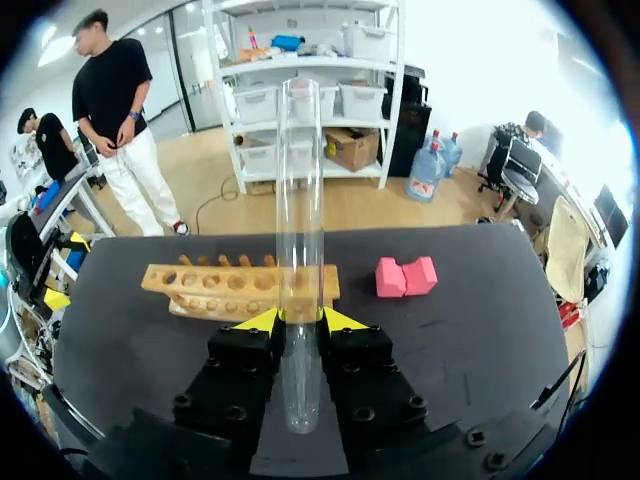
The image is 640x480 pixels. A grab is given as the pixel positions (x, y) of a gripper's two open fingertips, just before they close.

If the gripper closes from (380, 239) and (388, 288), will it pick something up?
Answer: No

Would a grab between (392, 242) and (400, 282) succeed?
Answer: No

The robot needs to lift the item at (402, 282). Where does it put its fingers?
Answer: [[398, 262], [406, 300]]

